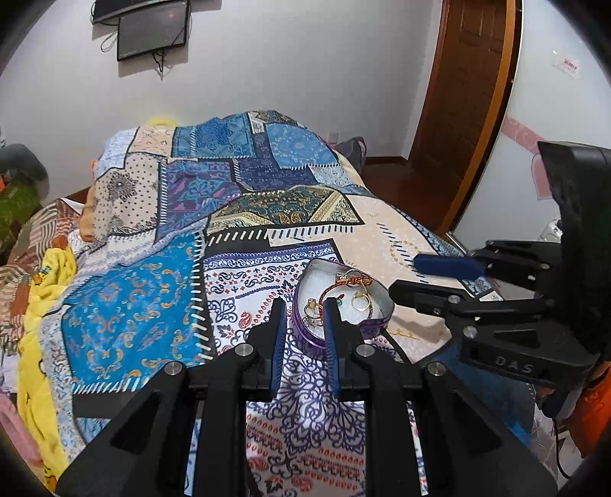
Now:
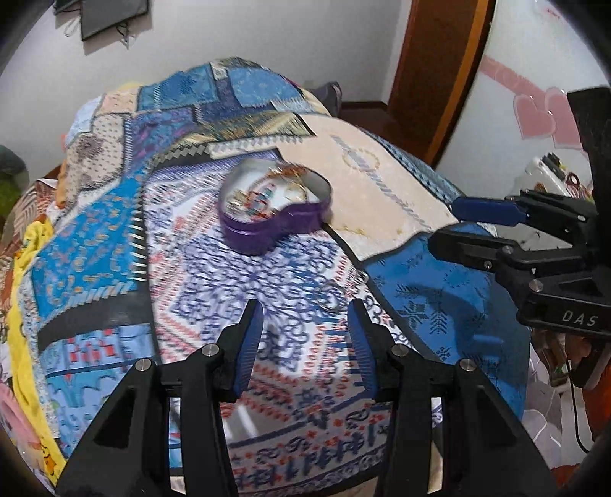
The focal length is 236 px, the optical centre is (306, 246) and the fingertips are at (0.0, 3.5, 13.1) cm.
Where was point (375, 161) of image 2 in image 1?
[417, 253]
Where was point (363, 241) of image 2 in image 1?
[414, 345]
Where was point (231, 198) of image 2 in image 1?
[307, 308]
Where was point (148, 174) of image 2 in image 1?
[202, 253]
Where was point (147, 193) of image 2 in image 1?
[207, 280]
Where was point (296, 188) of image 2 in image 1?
[361, 297]
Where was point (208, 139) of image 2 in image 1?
[264, 221]
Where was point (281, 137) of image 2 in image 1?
[334, 226]
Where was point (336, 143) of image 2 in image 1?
[383, 233]
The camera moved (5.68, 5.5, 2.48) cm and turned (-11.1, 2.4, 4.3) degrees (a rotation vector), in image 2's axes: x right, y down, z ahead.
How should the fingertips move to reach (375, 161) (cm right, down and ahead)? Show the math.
Same point in image 1: (417, 253)
Lens distortion: too large to triangulate
Depth by eye ≈ 30.2 cm
Right of the camera ≈ 9.7 cm
Down from the camera ≈ -11.8 cm
From the fingertips = (right, down, depth) - fingertips = (9.7, -11.8, 30.2) - (0.0, 3.5, 13.1) = (9.7, -15.3, 17.1) cm
Between the fingers? no
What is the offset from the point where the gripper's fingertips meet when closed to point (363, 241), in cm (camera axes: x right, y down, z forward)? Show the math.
Same point in image 1: (414, 345)
Lens distortion: too large to triangulate
Depth by eye ≈ 20.2 cm
Right of the camera = (x - centre x) × depth / focal length = (363 - 306) × 20.2 / 236 = 4.9 cm
Down from the camera = (y - centre y) × depth / focal length = (241 - 246) × 20.2 / 236 = -0.4 cm
From the fingertips = (right, down, depth) - fingertips = (4.9, -0.4, 20.2) - (0.0, 3.5, 13.1) = (4.9, -3.9, 7.1) cm
Between the fingers? no
